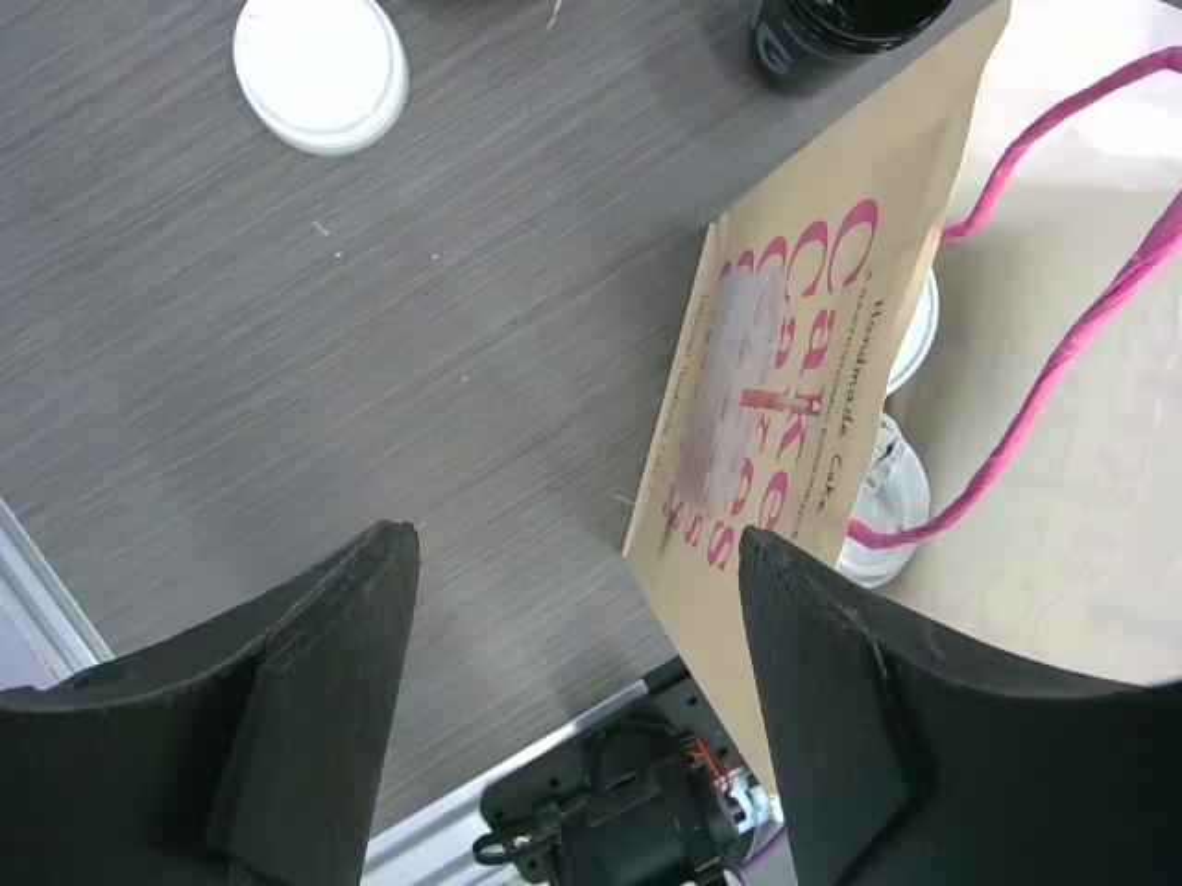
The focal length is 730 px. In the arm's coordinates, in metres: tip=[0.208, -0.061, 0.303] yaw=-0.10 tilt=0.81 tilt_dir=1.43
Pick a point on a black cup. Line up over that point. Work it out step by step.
Black cup: pixel (806, 41)
Going straight down, the gripper lands at: (558, 444)
Gap right in the picture ≈ 0.119 m
Gap up in the picture ≈ 0.203 m
Picture right, in the arm's axes = (cos(yaw), sin(yaw)) = (cos(-0.10), sin(-0.10)) = (0.995, -0.100)
Picture up, in the arm's axes = (-sin(yaw), cos(yaw)) = (0.100, 0.995)
Move = gap right · picture right + gap up · picture up = 0.119 · (0.995, -0.100) + 0.203 · (0.100, 0.995) = (0.139, 0.190) m
New position = tip + move = (0.208, -0.061) + (0.139, 0.190) = (0.347, 0.129) m
Length of the move = √(0.139² + 0.190²) = 0.235 m
Lined up to begin with (within 0.02 m)? 0.235 ≥ 0.02, so no
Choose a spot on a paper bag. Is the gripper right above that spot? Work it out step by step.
Paper bag: pixel (815, 266)
Going straight down, the gripper lands at: (558, 444)
Gap right in the picture ≈ 0.085 m
Gap up in the picture ≈ 0.074 m
Picture right, in the arm's axes = (cos(yaw), sin(yaw)) = (cos(-0.10), sin(-0.10)) = (0.995, -0.100)
Picture up, in the arm's axes = (-sin(yaw), cos(yaw)) = (0.100, 0.995)
Move = gap right · picture right + gap up · picture up = 0.085 · (0.995, -0.100) + 0.074 · (0.100, 0.995) = (0.092, 0.065) m
New position = tip + move = (0.208, -0.061) + (0.092, 0.065) = (0.300, 0.004) m
Length of the move = √(0.092² + 0.065²) = 0.113 m
Lined up (within 0.02 m)? 0.113 ≥ 0.02, so no
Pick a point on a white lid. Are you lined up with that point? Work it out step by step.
White lid: pixel (318, 63)
Going straight down, the gripper lands at: (558, 444)
Gap right in the picture ≈ -0.130 m
Gap up in the picture ≈ 0.206 m
Picture right, in the arm's axes = (cos(yaw), sin(yaw)) = (cos(-0.10), sin(-0.10)) = (0.995, -0.100)
Picture up, in the arm's axes = (-sin(yaw), cos(yaw)) = (0.100, 0.995)
Move = gap right · picture right + gap up · picture up = -0.130 · (0.995, -0.100) + 0.206 · (0.100, 0.995) = (-0.109, 0.218) m
New position = tip + move = (0.208, -0.061) + (-0.109, 0.218) = (0.099, 0.157) m
Length of the move = √((-0.109)² + 0.218²) = 0.244 m
Lined up (within 0.02 m)? 0.244 ≥ 0.02, so no
